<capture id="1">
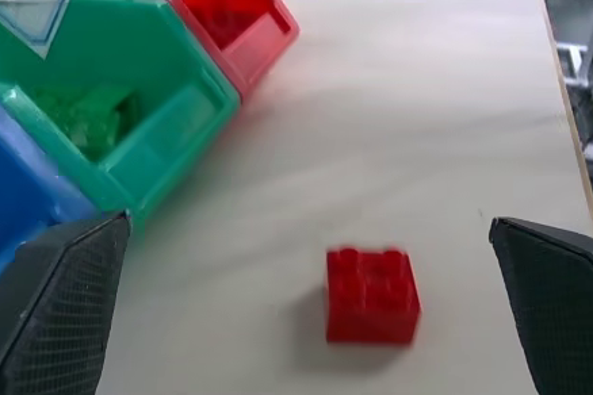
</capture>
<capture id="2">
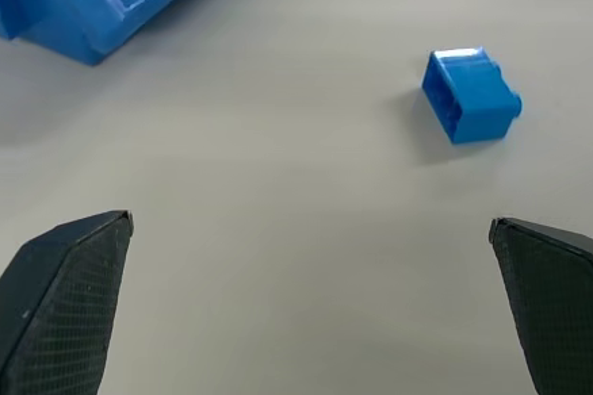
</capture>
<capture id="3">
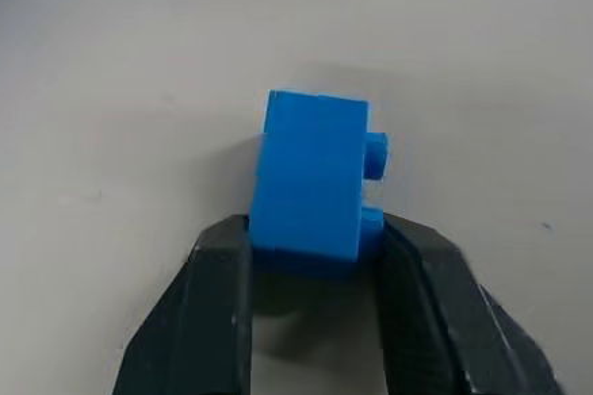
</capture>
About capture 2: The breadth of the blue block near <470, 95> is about 25mm.
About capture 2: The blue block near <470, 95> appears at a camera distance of 174mm.
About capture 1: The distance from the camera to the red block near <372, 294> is 193mm.
